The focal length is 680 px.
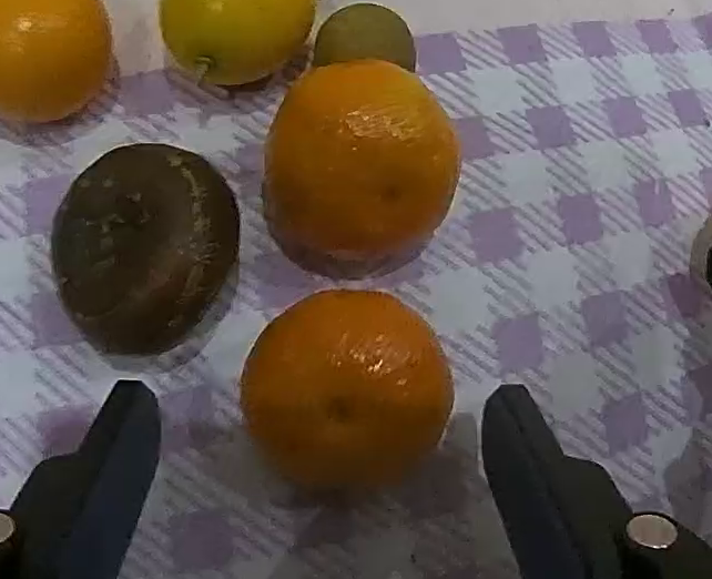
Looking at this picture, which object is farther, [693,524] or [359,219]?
[693,524]

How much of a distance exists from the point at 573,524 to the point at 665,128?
138mm

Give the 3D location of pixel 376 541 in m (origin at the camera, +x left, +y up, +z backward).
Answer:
(-0.005, -0.054, -0.139)

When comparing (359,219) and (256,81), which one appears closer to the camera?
(359,219)

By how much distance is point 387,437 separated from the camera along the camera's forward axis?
0.391 feet

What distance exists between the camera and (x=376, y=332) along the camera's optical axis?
0.12 m

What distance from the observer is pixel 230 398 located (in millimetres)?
142

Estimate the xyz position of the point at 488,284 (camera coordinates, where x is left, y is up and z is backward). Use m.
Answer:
(-0.031, 0.001, -0.158)

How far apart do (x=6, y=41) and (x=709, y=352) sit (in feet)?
0.61

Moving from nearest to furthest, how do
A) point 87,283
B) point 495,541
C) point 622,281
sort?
point 87,283
point 495,541
point 622,281

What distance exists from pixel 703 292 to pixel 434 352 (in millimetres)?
92

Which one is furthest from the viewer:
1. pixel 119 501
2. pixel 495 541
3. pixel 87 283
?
pixel 495 541

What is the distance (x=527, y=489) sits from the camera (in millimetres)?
95

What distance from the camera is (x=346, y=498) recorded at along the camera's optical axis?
141 mm

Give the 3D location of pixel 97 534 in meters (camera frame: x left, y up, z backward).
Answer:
(0.035, -0.035, -0.085)

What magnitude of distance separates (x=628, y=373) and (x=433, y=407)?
0.07 metres

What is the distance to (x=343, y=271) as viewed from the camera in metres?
0.15

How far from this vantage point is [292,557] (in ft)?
0.45

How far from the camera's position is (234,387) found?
14.3cm

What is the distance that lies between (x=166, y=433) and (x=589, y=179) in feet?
0.40

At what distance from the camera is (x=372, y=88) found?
12.6 centimetres

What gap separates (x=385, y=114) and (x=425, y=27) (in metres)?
0.06

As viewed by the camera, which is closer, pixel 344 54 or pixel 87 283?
pixel 87 283
